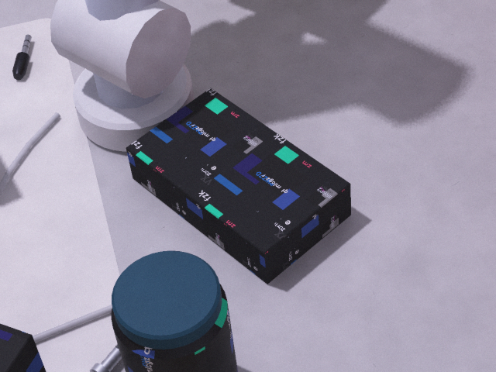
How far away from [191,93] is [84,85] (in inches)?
3.83

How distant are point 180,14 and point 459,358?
1.191ft

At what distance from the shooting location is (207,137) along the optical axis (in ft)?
3.163

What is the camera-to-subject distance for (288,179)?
92.6 centimetres

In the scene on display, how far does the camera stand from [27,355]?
79.6 centimetres

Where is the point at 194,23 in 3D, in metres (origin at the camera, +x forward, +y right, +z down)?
(1.126, -0.052, -0.160)

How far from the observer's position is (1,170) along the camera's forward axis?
1.013 meters

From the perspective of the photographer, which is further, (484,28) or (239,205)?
(484,28)

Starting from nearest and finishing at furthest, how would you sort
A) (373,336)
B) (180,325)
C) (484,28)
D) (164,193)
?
(180,325), (373,336), (164,193), (484,28)

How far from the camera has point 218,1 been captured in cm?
114.6

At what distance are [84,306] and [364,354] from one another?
0.225m

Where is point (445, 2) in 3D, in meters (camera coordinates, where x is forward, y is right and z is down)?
(1.119, 0.193, -0.180)

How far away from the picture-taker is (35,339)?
0.883 meters

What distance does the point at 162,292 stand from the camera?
750 mm

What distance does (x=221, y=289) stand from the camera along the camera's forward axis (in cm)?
77.1

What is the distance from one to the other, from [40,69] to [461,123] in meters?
0.402

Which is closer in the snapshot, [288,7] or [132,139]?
[132,139]
